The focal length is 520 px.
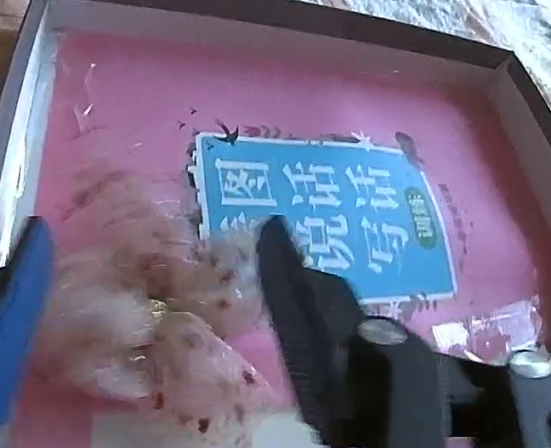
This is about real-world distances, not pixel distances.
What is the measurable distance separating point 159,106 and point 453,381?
19.2 centimetres

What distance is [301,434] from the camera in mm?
181

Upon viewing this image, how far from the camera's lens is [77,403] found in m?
0.156

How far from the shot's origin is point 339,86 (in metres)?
0.286

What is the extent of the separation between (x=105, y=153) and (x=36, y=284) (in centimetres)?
12.3

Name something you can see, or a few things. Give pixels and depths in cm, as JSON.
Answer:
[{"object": "shallow box", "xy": [544, 108], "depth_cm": 30.0}]

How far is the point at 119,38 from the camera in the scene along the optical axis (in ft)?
0.797

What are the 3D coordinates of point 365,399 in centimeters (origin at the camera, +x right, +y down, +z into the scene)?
(1.5, 2.8, 7.9)

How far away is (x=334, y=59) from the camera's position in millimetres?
287

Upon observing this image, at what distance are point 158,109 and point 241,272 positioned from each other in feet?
0.324

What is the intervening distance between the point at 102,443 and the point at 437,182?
20.6 centimetres

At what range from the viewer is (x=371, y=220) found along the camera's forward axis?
9.45 inches

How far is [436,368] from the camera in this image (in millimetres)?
78

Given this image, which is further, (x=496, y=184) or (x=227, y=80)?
(x=496, y=184)

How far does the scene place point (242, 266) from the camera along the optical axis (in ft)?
0.586

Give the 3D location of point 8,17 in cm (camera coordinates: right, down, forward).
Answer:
(-13.4, -10.3, 22.5)

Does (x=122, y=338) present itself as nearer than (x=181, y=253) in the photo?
Yes
